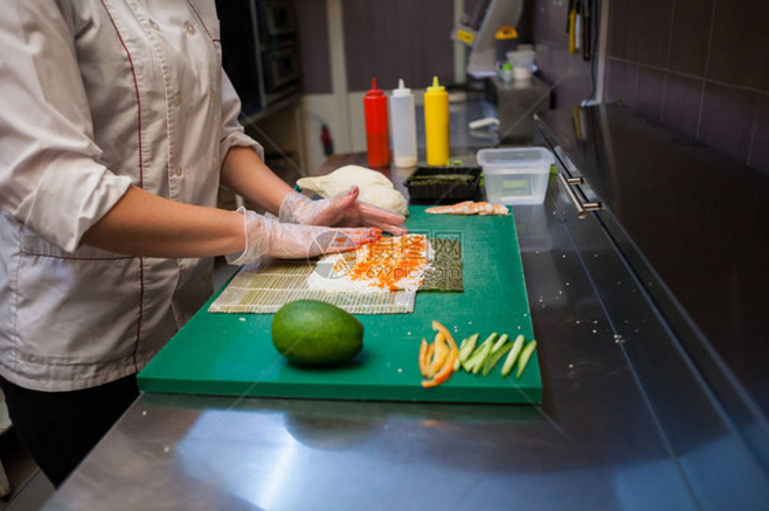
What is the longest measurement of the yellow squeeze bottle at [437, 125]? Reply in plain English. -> It measures roughly 0.6 ft.
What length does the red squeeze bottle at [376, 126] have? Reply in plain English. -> Maybe 0.6 ft.
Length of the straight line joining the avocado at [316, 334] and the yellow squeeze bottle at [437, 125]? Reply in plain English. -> That's roughly 3.2 ft.
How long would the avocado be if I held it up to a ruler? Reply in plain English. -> My estimate is 0.3 ft.
